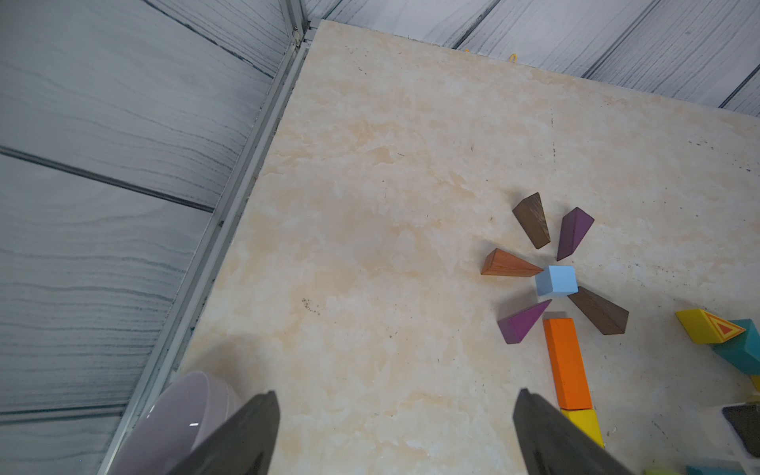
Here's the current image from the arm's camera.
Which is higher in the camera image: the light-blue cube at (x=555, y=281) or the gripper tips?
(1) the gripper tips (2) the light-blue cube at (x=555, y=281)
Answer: 2
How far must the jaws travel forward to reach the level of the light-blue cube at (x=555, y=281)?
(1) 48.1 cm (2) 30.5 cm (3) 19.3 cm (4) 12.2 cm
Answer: 3
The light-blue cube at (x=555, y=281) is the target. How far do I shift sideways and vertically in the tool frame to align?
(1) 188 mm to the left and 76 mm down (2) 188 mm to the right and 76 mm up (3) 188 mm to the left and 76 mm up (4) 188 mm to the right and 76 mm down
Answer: 4
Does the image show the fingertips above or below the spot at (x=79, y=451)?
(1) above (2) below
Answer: 1
